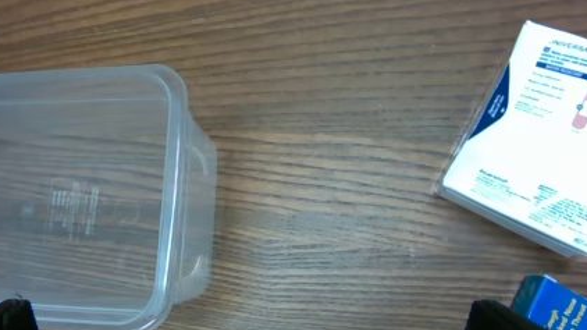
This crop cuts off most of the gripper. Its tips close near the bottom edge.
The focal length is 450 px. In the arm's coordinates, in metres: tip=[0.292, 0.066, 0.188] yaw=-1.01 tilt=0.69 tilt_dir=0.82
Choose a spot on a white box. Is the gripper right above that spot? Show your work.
White box: pixel (566, 139)
Spot straight below the gripper: (312, 288)
Offset right in the image ≈ 0.137 m
Offset up in the image ≈ 0.077 m
Image right, in the arm's axes = (cos(yaw), sin(yaw)) = (cos(-1.01), sin(-1.01)) = (0.532, -0.847)
Image up, in the arm's axes = (-sin(yaw), cos(yaw)) = (0.847, 0.532)
Move = offset right · image right + offset up · image up = 0.137 · (0.532, -0.847) + 0.077 · (0.847, 0.532) = (0.138, -0.075) m
Target = tip + move = (0.292, 0.066) + (0.138, -0.075) = (0.430, -0.009) m
Distance to move = √(0.138² + (-0.075)²) = 0.157 m
Lined up (within 0.02 m)? 0.157 ≥ 0.02, so no
